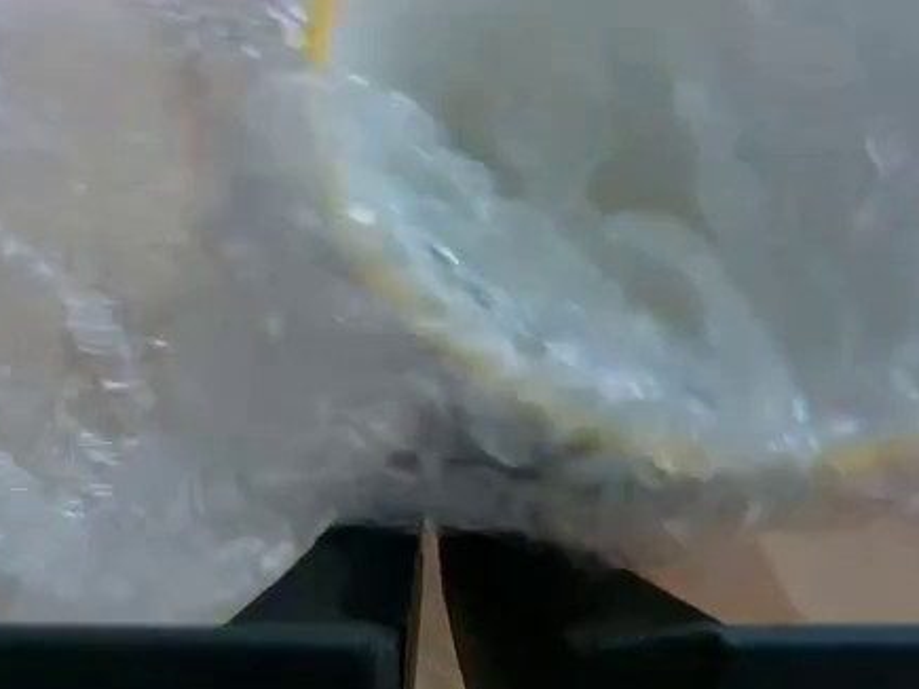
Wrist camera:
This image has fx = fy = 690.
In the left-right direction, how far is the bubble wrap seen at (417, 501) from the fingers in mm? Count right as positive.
-6
